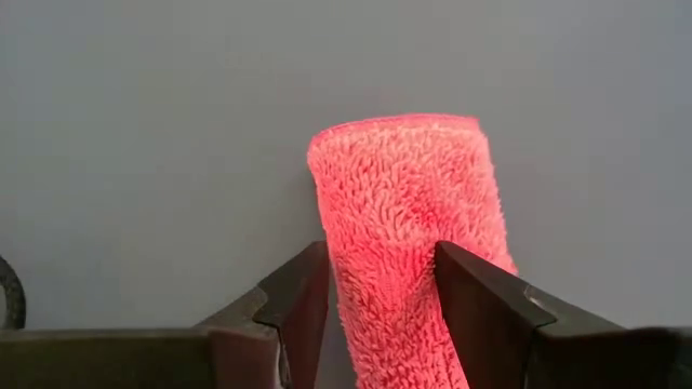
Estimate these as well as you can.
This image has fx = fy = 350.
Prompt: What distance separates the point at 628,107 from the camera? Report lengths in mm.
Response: About 179 millimeters.

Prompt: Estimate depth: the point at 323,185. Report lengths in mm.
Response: I'd say 123 millimeters.

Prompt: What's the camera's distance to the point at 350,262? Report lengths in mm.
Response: Roughly 114 millimeters.

